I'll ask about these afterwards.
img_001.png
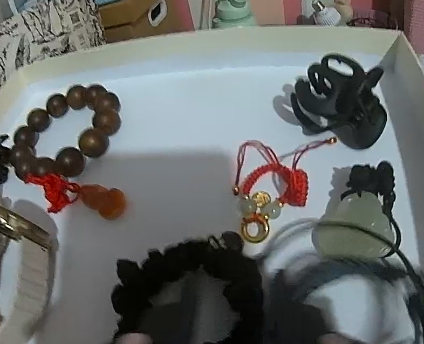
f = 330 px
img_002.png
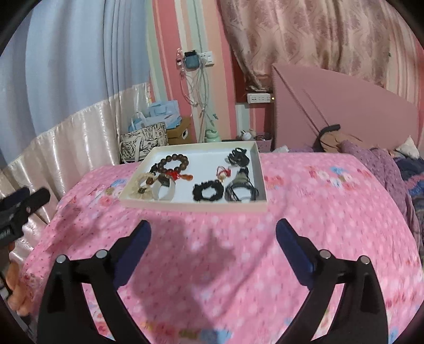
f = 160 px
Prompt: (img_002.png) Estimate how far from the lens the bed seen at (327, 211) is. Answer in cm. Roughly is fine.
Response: Measured from the camera, the bed seen at (327, 211) is 26 cm away.

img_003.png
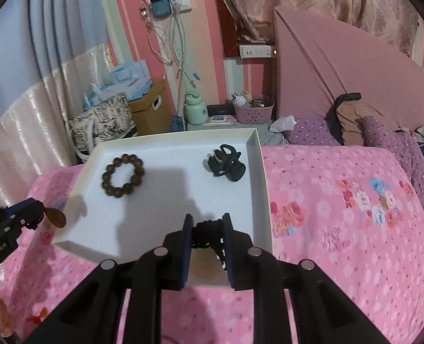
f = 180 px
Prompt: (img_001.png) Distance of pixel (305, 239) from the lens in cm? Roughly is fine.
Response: From where the picture was taken, pixel (305, 239) is about 15 cm away.

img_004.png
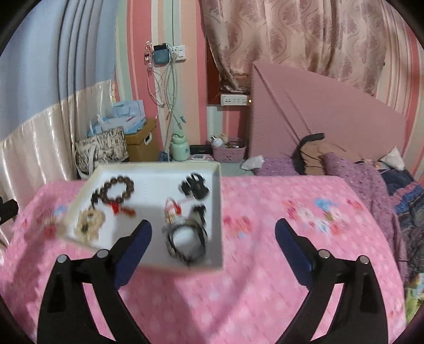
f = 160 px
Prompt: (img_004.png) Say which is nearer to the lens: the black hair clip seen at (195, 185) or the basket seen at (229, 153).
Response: Of the basket seen at (229, 153) and the black hair clip seen at (195, 185), the one nearer the lens is the black hair clip.

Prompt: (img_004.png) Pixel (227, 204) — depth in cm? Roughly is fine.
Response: Along the camera's viewing axis, pixel (227, 204) is 32 cm out.

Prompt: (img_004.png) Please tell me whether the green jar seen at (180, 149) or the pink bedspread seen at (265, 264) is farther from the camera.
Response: Given the green jar seen at (180, 149) and the pink bedspread seen at (265, 264), the farther one from the lens is the green jar.

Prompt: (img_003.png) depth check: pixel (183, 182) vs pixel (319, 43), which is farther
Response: Measured from the camera, the farther of pixel (183, 182) and pixel (319, 43) is pixel (319, 43).

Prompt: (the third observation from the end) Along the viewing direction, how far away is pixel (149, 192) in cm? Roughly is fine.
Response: The range from the camera to pixel (149, 192) is 37 cm.

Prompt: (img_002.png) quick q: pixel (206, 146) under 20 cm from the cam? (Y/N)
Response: N

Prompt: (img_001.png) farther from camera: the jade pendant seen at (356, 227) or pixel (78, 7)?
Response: In terms of distance to the camera, between the jade pendant seen at (356, 227) and pixel (78, 7) the larger belongs to pixel (78, 7).

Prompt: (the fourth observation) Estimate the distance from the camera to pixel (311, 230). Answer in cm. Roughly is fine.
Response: By my estimate, pixel (311, 230) is 25 cm from the camera.

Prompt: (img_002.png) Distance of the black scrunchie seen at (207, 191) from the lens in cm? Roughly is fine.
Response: The range from the camera to the black scrunchie seen at (207, 191) is 37 cm.

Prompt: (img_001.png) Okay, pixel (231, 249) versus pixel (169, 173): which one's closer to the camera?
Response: Of pixel (231, 249) and pixel (169, 173), nearest the camera position is pixel (231, 249).

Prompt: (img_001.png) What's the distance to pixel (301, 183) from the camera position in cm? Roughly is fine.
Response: The depth of pixel (301, 183) is 15 cm.

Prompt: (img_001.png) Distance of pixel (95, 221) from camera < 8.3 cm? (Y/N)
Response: N

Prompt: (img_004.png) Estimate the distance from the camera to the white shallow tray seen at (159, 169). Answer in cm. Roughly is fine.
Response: The white shallow tray seen at (159, 169) lies at roughly 38 cm from the camera.

